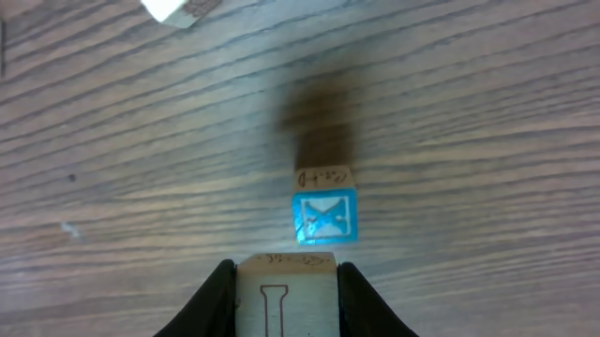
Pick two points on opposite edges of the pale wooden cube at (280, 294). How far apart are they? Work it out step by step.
Actual size: about 2.8 cm
Edges: (236, 294), (337, 294)
Size in the image = 337 - 236 = 101 px
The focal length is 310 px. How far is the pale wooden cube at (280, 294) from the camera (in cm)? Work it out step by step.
Distance from the camera = focal length * actual size / size in the image = 310 * 2.8 / 101 = 8.6 cm
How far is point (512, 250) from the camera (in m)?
0.182
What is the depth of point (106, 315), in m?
0.215
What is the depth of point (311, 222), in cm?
13.9
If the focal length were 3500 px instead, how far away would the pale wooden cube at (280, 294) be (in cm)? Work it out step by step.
Distance from the camera = focal length * actual size / size in the image = 3500 * 2.8 / 101 = 97.0 cm
